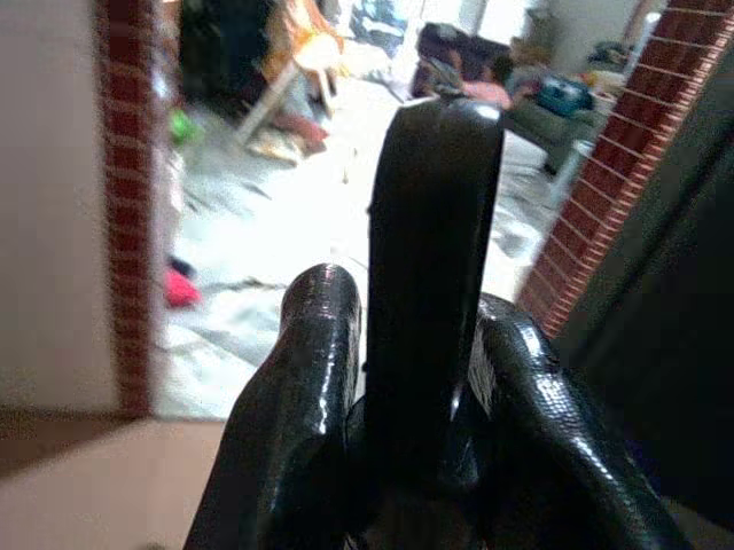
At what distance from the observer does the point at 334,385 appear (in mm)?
60

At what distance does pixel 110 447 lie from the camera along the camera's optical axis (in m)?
0.96

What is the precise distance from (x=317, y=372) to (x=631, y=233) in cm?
111.9

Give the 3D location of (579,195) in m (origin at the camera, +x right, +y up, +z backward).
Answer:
(0.498, 0.182, -1.098)

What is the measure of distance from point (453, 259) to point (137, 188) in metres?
0.81

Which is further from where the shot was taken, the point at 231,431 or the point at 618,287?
the point at 618,287

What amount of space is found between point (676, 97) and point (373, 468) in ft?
3.53

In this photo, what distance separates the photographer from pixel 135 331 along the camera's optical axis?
0.91 m

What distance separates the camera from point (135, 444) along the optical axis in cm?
98.0

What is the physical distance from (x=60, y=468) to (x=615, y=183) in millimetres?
1267

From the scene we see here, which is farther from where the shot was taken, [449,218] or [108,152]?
[108,152]

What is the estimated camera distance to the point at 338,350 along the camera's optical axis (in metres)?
0.07

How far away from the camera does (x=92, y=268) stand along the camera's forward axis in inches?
32.83

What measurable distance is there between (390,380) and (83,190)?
0.85 metres

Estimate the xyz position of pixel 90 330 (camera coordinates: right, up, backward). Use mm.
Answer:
(-538, -112, -898)

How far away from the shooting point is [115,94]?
67.5cm

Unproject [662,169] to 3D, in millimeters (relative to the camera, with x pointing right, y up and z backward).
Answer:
(594, 210, -939)

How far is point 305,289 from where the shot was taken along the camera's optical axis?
0.08 m

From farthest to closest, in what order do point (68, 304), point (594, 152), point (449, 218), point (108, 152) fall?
point (594, 152) → point (68, 304) → point (108, 152) → point (449, 218)

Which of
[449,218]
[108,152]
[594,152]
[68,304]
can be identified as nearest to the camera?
[449,218]

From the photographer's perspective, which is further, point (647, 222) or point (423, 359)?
point (647, 222)

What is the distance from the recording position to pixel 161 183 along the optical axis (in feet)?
2.66

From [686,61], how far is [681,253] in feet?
1.26
